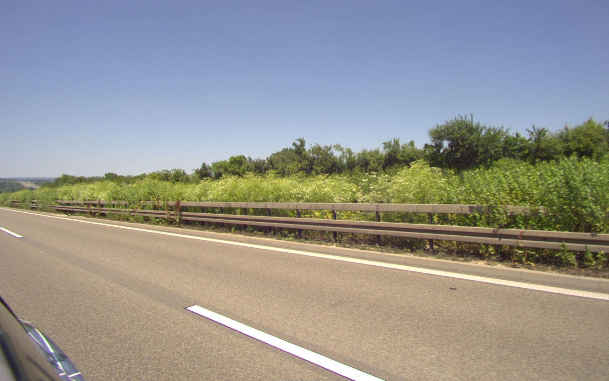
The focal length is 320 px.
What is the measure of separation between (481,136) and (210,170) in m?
42.3

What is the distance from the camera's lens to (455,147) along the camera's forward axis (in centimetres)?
2934

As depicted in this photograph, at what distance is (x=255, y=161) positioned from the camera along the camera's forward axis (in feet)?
163

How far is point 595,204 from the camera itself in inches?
200

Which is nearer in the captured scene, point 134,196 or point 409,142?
point 134,196

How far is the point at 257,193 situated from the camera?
434 inches

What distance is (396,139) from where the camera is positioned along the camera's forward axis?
113ft

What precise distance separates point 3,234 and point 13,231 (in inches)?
66.4

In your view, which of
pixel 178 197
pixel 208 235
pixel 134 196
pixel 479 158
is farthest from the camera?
pixel 479 158

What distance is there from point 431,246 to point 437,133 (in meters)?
25.9

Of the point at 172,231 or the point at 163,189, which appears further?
the point at 163,189

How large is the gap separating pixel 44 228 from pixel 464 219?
61.4 ft

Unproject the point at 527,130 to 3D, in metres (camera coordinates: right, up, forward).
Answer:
(18.71, 4.67, 26.01)

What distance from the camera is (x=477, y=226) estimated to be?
624cm

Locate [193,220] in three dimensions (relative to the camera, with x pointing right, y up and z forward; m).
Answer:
(-4.32, -1.21, 12.82)

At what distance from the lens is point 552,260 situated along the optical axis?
18.9 ft

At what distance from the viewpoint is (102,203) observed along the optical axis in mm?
20149

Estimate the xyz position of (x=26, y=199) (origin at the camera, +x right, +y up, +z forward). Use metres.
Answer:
(-32.13, -1.13, 37.22)

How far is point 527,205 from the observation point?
5.83m

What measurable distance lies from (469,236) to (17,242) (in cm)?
1384

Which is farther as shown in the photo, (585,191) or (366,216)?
(366,216)

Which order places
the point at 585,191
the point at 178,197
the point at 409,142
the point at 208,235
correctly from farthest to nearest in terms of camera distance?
1. the point at 409,142
2. the point at 178,197
3. the point at 208,235
4. the point at 585,191

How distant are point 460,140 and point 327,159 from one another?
15.7 meters
